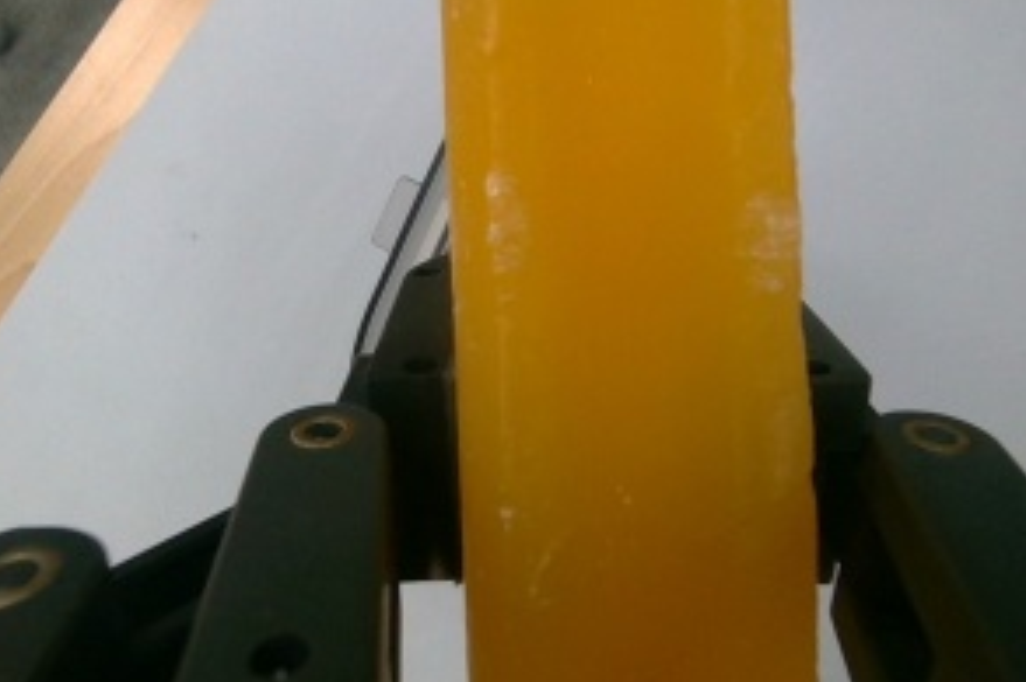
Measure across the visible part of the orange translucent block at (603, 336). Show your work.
True size ≈ 3.4 cm
Endpoints: (456, 342), (799, 329)
Size in the image = √((799 - 456)² + (342 - 329)²) = 343 px
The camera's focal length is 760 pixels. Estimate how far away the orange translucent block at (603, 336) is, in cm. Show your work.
Distance from the camera = focal length × true size / size in the image = 760 × 3.4 / 343 = 7.5 cm
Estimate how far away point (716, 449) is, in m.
0.074
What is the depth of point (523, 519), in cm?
7.4
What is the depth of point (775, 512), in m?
0.075
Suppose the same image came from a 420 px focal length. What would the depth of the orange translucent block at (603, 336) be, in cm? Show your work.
Distance from the camera = focal length × true size / size in the image = 420 × 3.4 / 343 = 4.2 cm
